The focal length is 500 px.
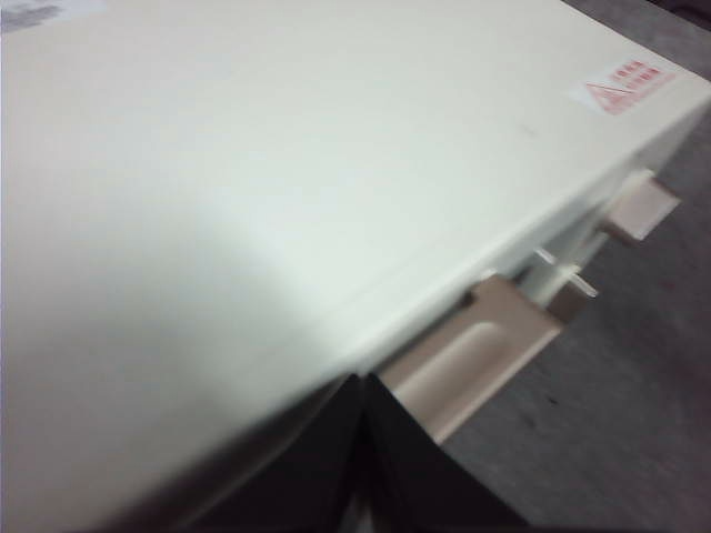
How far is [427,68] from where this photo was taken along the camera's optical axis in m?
0.19

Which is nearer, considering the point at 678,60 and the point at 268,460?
the point at 268,460

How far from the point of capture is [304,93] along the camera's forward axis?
0.17m

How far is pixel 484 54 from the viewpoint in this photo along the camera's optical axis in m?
0.20

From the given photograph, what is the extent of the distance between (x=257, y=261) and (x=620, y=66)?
17.3 centimetres

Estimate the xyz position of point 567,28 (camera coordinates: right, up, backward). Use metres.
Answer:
(0.088, 0.104, -0.221)

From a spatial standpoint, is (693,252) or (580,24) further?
(693,252)

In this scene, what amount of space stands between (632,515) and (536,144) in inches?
9.91

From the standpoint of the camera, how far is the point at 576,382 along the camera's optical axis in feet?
1.15

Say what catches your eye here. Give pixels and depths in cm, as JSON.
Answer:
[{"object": "warning sticker", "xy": [622, 86], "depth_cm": 19.9}, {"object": "handle", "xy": [472, 360], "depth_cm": 13.6}]

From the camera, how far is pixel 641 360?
36.8cm

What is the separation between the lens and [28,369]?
110mm

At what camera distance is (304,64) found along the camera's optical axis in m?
0.18

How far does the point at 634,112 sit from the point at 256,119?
0.14 meters

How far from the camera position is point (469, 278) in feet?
0.47

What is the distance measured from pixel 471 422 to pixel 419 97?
0.730ft

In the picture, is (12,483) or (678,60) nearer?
(12,483)

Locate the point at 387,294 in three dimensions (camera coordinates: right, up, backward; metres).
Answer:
(0.006, -0.007, -0.131)
